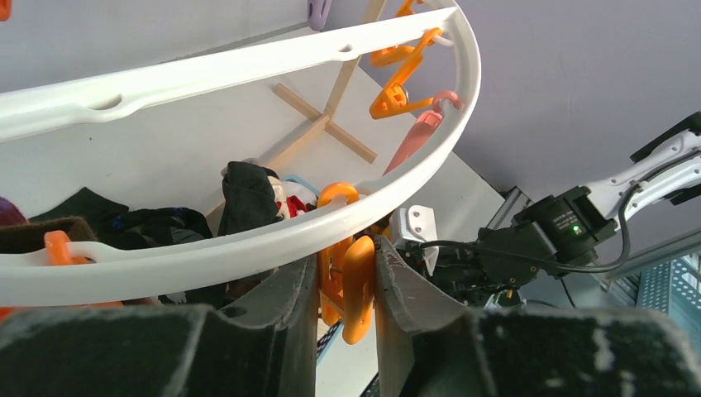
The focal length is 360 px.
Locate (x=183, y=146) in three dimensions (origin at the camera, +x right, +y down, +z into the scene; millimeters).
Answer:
(-310, -98, 649)

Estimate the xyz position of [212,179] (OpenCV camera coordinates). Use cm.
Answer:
(-25.0, -3.6, 63.3)

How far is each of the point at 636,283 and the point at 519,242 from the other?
0.74m

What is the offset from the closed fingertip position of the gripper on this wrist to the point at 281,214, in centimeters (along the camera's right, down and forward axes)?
(-8.4, 0.0, 27.9)

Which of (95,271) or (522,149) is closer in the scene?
(95,271)

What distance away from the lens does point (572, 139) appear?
77.0cm

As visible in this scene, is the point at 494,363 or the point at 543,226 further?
the point at 543,226

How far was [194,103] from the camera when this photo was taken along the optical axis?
709 millimetres

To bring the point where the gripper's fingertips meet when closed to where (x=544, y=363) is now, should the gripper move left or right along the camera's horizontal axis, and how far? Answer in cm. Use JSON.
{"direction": "right", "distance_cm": 1.9}

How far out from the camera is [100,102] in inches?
4.75

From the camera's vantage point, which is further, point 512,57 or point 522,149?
point 522,149

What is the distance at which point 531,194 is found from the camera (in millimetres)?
897

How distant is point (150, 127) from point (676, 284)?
1.17 m

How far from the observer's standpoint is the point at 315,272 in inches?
4.36

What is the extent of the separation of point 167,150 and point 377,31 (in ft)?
1.85

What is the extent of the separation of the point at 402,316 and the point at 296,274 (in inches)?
1.56

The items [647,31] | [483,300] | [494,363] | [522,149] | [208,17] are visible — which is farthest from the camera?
[522,149]

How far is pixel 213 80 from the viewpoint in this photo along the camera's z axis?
0.14 m

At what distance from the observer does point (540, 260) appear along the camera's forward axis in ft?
1.17

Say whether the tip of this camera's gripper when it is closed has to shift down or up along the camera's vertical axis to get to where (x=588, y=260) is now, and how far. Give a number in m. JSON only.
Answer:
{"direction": "down", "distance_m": 0.049}

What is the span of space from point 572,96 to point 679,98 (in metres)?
0.17

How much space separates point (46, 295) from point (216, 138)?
2.106 ft

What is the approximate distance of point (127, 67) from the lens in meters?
0.70

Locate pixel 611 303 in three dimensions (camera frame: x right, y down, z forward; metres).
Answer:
(0.598, 0.238, 0.812)

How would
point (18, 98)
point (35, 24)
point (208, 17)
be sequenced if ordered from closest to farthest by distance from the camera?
point (18, 98) < point (35, 24) < point (208, 17)

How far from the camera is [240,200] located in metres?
0.40

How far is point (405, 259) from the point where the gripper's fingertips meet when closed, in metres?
0.26
